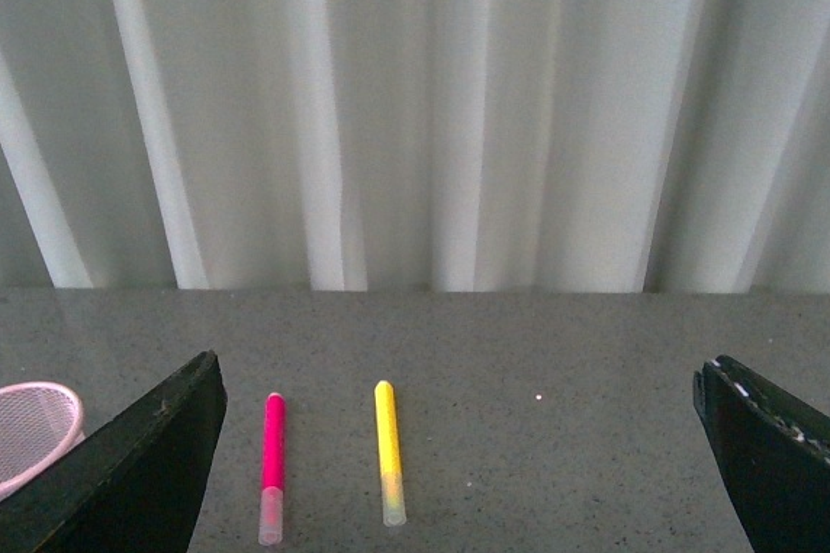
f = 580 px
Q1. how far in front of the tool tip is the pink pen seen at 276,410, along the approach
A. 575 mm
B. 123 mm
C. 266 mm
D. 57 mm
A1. C.

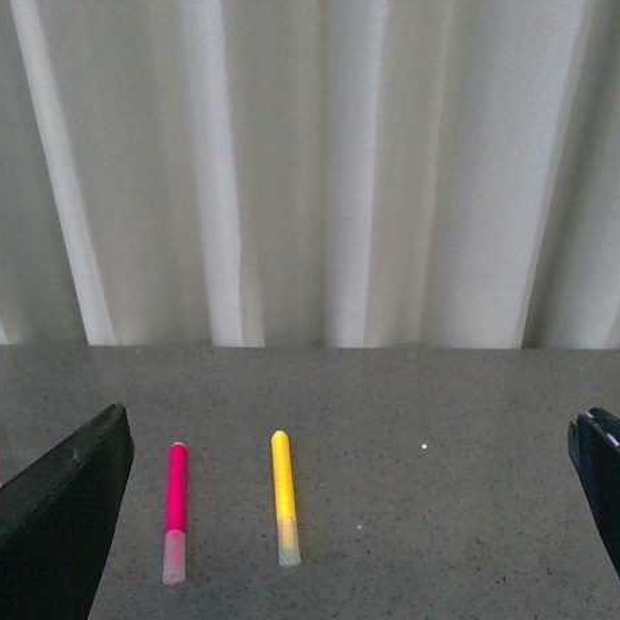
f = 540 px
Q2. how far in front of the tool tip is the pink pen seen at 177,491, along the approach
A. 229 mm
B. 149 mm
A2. A.

